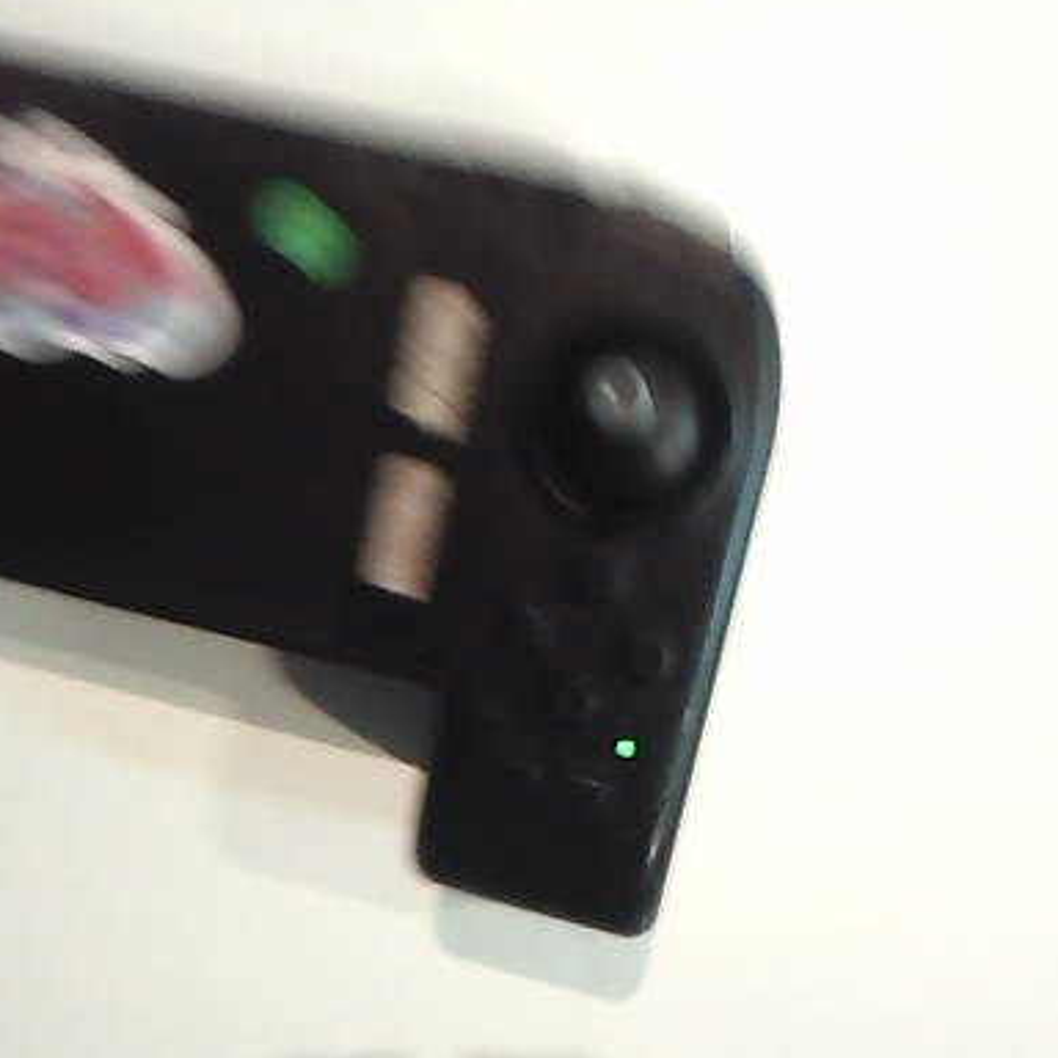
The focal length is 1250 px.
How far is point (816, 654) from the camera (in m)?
0.218
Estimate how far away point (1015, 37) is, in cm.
19.3
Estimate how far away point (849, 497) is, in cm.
21.2
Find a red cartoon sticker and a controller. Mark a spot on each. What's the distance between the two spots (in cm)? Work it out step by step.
Red cartoon sticker: pixel (31, 246), depth: about 19.4 cm
Controller: pixel (392, 411), depth: about 18.9 cm
Gap across the image: about 6.2 cm
Depth gap = 19.4 - 18.9 = 0.5 cm
Total distance = sqrt(gap across the image^2 + depth gap^2) = sqrt(6.2^2 + 0.5^2) = 6.2 cm
